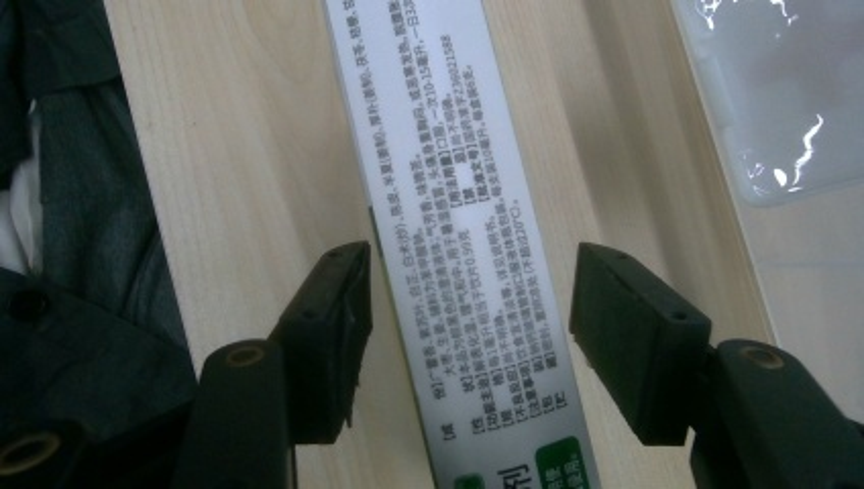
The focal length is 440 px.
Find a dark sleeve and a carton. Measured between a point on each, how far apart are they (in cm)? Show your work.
Dark sleeve: pixel (92, 253), depth ≈ 24.5 cm
Carton: pixel (439, 123), depth ≈ 7.5 cm
Difference in the image plane ≈ 19.2 cm
Depth difference = 24.5 − 7.5 = 17.0 cm
Straight-line distance = √(difference in the image plane² + depth difference²) = √(19.2² + 17.0²) = 25.6 cm
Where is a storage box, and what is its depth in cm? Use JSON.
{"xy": [775, 100], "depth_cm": 11.5}
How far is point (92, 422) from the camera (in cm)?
23.7
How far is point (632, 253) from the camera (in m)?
0.173
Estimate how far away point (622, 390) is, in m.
0.080
